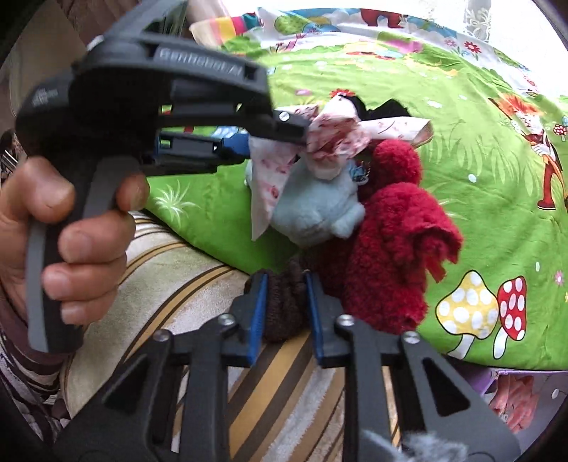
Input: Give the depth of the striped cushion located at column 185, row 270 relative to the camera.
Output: 16.5 centimetres
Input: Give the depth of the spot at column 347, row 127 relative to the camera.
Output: 11.7 centimetres
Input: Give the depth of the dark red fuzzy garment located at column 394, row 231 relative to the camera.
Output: 9.5 centimetres
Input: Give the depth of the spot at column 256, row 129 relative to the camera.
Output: 10.7 centimetres
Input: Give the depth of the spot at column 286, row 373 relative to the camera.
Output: 9.7 centimetres
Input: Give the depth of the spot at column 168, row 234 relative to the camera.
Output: 22.4 centimetres
